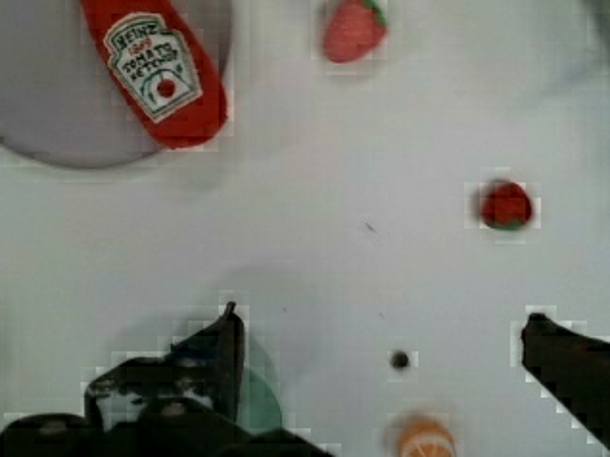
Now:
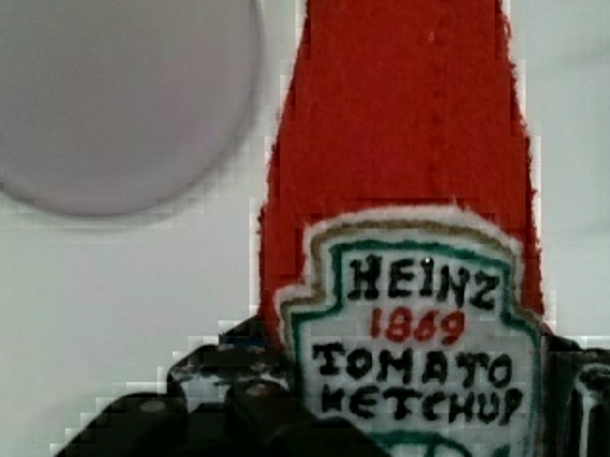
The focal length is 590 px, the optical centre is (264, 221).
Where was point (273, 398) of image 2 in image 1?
on the gripper
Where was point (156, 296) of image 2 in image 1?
hidden
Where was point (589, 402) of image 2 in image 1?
on the gripper
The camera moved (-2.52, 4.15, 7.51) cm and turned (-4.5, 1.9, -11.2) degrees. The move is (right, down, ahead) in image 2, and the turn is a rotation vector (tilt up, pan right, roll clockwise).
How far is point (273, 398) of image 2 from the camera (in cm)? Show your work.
In image 1: it moves with the camera, so can't triangulate
Depth by eye ≈ 10.6 cm
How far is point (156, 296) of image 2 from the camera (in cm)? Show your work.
In image 1: hidden, so can't triangulate
Depth by eye ≈ 42.8 cm
